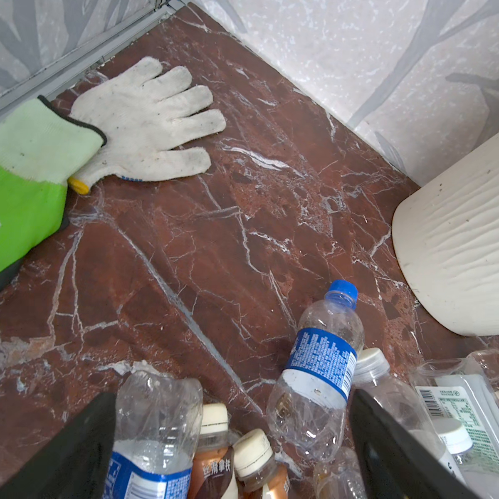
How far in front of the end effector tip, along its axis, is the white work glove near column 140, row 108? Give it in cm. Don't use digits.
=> twenty-nine centimetres
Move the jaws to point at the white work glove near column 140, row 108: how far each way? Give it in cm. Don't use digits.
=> left ten centimetres, up eight centimetres
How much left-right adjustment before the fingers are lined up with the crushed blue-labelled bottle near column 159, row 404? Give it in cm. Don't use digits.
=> left four centimetres
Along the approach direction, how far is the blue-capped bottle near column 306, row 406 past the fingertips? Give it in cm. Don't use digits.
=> eight centimetres
